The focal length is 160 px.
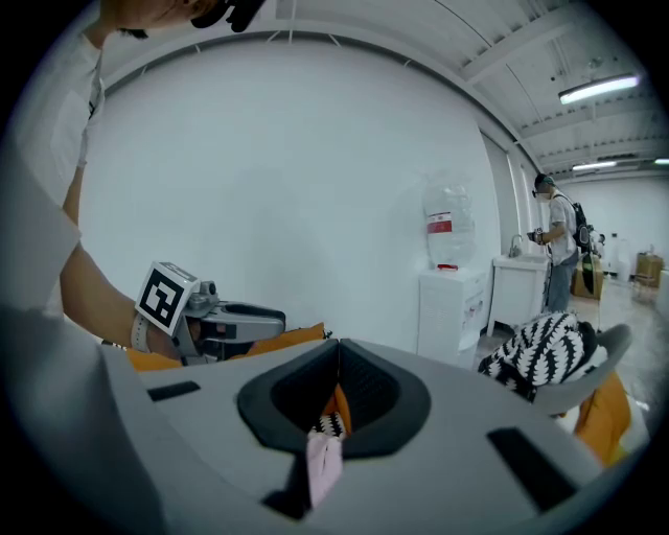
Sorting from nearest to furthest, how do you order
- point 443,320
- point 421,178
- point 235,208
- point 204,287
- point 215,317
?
1. point 215,317
2. point 204,287
3. point 235,208
4. point 443,320
5. point 421,178

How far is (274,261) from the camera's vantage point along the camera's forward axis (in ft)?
2.232

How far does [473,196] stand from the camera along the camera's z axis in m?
1.024

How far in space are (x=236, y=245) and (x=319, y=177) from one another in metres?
0.498

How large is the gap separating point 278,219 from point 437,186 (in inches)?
32.92

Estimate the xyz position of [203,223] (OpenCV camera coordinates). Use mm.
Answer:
(-612, -192, 580)

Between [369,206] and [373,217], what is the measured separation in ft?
0.208

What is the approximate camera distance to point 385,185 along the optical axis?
2.610ft

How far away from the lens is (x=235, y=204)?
0.614 metres

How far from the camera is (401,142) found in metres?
0.810

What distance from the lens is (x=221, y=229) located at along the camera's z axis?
0.605 metres

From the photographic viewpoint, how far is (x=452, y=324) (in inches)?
27.25

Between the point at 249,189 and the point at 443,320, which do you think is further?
the point at 443,320

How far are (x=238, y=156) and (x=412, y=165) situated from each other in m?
0.975

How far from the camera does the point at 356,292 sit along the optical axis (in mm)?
796

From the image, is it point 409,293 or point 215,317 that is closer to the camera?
point 215,317

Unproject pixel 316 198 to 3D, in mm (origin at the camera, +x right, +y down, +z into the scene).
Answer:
(-100, -317, 707)
